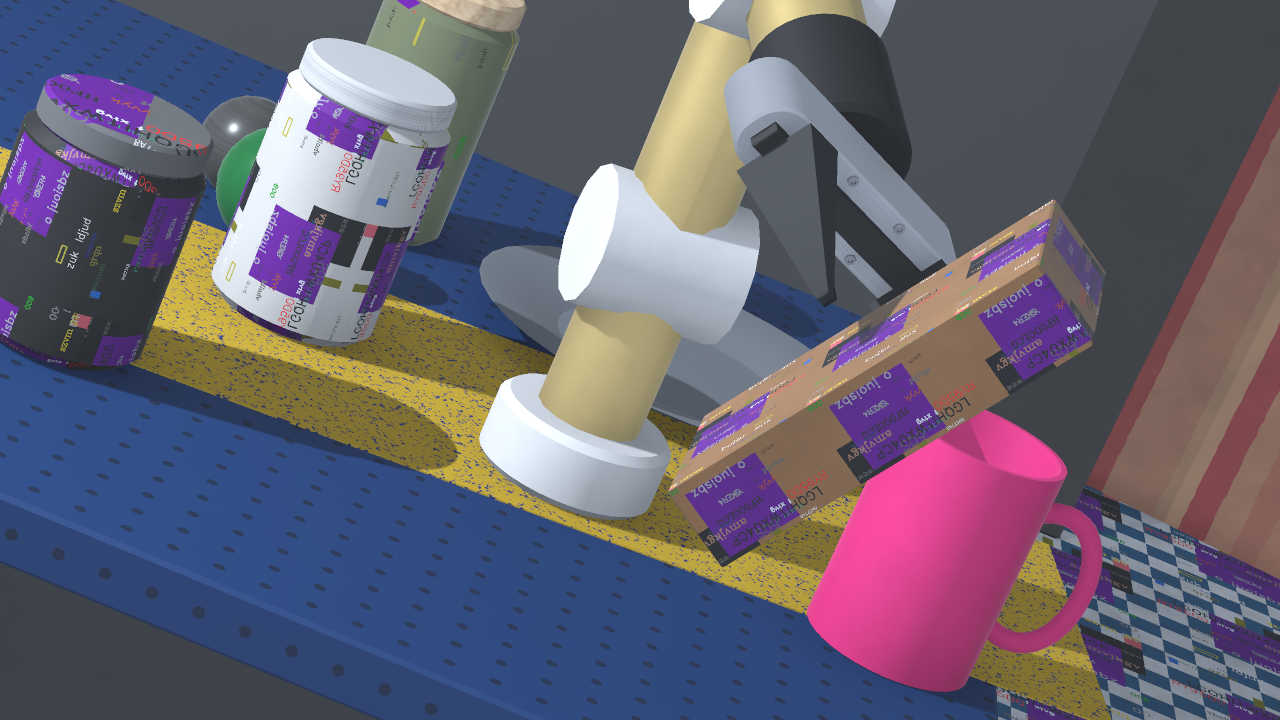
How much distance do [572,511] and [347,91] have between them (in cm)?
23.1

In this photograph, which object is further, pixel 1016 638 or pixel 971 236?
pixel 971 236

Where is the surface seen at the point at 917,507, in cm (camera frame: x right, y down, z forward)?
(12.8, 6.8, 160.9)

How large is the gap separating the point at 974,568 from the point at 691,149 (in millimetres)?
235

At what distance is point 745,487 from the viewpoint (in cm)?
135.0

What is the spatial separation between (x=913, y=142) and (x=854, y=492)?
0.408m

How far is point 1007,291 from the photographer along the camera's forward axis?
4.276ft

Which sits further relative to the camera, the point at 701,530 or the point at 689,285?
the point at 689,285

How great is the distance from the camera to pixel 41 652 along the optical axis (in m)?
2.352

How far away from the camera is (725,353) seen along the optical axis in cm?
197.4

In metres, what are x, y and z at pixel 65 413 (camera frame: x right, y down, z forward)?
(-0.252, 0.023, 1.529)

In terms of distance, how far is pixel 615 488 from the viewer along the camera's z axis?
1660 millimetres

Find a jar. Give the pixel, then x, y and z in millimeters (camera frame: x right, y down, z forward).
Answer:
(335, 193), at (-148, -81, 1695)

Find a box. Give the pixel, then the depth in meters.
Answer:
(891, 383), 1.324 meters

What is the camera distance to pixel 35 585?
2338 millimetres

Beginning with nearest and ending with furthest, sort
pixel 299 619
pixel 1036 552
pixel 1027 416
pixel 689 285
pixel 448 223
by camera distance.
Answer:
1. pixel 299 619
2. pixel 689 285
3. pixel 1036 552
4. pixel 448 223
5. pixel 1027 416

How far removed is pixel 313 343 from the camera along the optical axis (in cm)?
173.0

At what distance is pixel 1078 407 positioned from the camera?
4495mm

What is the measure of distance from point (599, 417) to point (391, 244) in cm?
14.6
